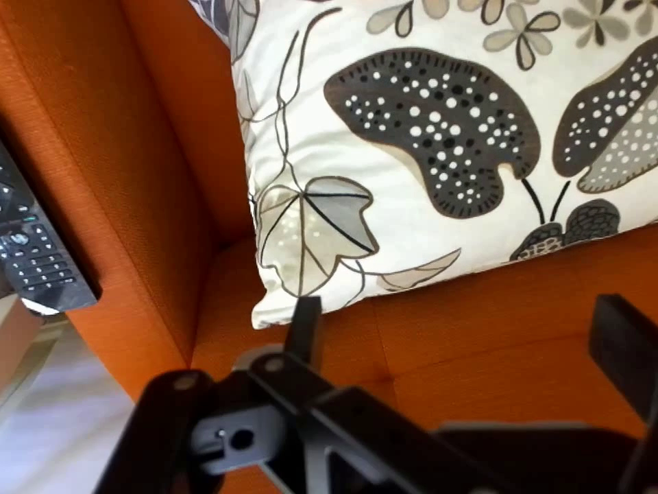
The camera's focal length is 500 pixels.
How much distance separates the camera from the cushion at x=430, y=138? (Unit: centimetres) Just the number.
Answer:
36.2
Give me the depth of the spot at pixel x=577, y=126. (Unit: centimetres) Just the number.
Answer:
35.3
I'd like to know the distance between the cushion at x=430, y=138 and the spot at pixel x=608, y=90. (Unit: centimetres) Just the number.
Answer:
13.0
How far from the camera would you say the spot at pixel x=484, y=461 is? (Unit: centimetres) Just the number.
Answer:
8.4
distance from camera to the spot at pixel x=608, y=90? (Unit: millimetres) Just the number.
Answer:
345
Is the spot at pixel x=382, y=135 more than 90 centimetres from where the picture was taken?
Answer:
no
